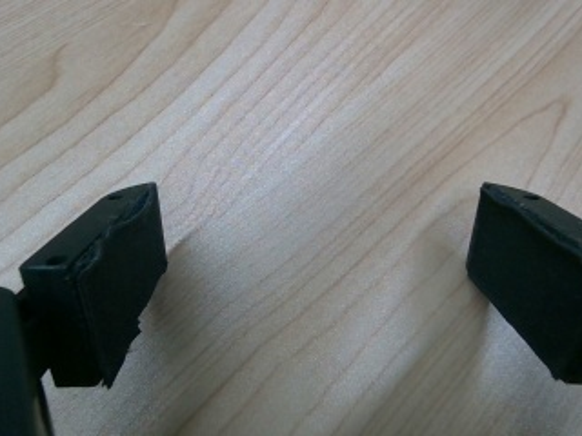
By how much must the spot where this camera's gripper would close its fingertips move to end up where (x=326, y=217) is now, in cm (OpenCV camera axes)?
(0.5, 0.4, 0.0)

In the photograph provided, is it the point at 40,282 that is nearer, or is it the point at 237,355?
the point at 40,282

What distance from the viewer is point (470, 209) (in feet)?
0.357

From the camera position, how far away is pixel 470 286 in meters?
0.100

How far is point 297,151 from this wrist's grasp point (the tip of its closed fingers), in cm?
1.7

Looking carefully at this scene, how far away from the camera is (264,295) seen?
9.9 cm

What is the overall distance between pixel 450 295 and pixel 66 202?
105 mm

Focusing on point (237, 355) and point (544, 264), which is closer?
point (544, 264)

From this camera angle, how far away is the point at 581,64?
5.15 inches

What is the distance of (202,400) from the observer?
89 millimetres

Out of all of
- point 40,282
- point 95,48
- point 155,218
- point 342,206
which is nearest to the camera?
point 40,282

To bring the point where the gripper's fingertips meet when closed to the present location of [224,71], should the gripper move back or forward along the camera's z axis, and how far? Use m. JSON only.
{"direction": "forward", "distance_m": 0.020}

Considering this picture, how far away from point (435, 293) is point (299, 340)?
0.036 metres

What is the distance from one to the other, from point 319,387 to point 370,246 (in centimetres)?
3.7

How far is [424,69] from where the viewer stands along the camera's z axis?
0.423ft

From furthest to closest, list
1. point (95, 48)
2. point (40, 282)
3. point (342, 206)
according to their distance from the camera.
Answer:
point (95, 48)
point (342, 206)
point (40, 282)

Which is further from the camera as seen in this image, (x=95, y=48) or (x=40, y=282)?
(x=95, y=48)

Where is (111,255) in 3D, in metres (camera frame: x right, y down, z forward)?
(-0.032, 0.007, 0.070)

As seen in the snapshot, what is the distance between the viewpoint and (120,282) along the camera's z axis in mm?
73

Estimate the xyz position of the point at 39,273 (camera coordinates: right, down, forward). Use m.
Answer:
(-0.039, 0.009, 0.060)

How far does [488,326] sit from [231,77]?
10.3 centimetres

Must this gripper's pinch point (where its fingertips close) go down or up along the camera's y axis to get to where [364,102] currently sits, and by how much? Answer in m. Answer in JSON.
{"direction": "up", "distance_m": 0.032}

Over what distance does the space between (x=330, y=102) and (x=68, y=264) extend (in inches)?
3.51

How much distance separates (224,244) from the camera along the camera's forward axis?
0.104m

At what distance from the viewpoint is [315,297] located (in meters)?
0.099

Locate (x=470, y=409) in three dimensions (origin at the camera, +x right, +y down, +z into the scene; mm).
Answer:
(40, 43, 88)

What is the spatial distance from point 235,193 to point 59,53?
0.081 meters
